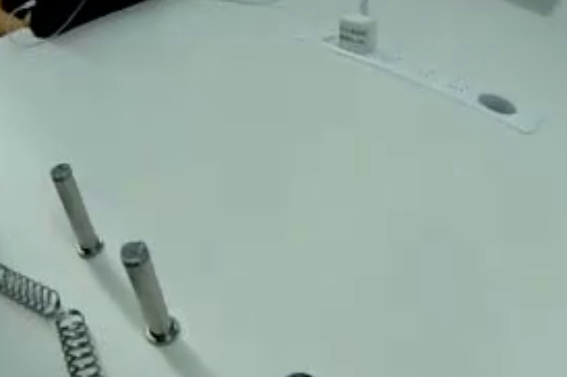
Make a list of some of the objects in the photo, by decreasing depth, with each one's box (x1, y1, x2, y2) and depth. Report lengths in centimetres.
- white power adapter: [337, 12, 379, 54], 43.6 cm
- white power strip: [302, 31, 544, 135], 39.3 cm
- silver metal pin: [50, 164, 103, 259], 22.8 cm
- silver metal pin: [120, 240, 180, 346], 18.8 cm

